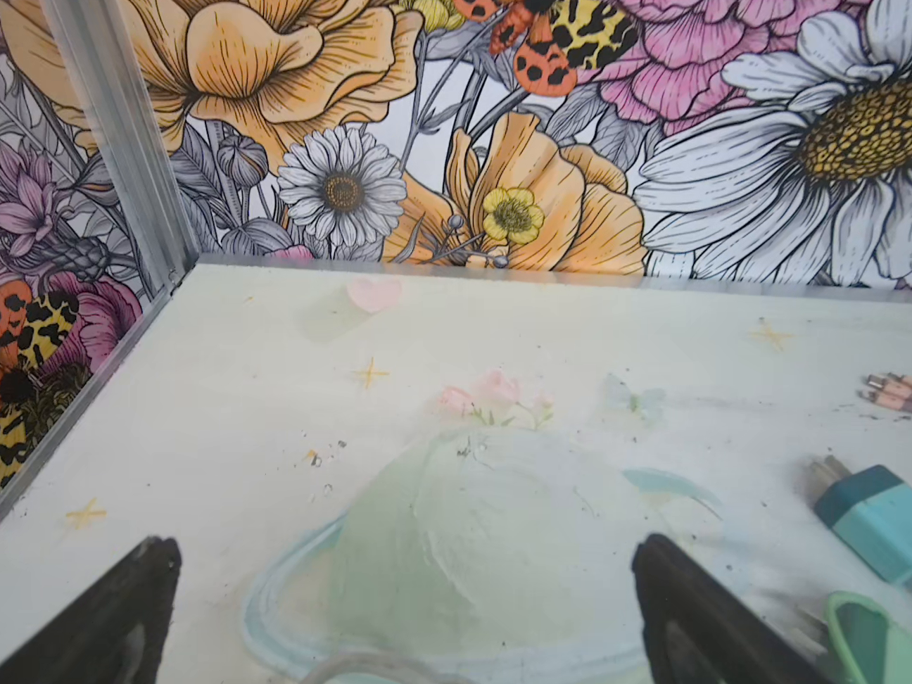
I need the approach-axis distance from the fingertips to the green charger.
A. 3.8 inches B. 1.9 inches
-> B
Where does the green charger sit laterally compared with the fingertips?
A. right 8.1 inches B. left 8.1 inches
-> A
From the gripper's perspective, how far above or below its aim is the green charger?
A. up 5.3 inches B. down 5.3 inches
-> B
